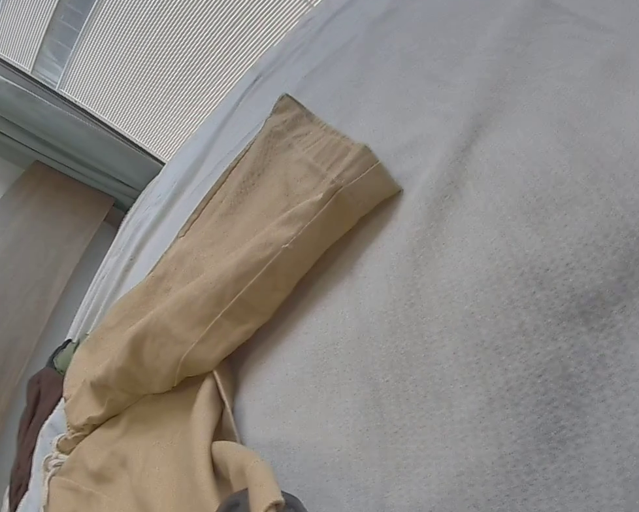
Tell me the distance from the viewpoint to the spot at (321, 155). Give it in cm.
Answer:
23 centimeters
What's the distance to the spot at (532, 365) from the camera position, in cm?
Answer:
8 centimeters
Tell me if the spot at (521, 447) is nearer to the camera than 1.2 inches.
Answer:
no
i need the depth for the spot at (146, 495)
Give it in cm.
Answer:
14 centimeters
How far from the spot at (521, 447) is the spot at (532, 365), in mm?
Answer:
21 millimeters
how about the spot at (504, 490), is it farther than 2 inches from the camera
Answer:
yes
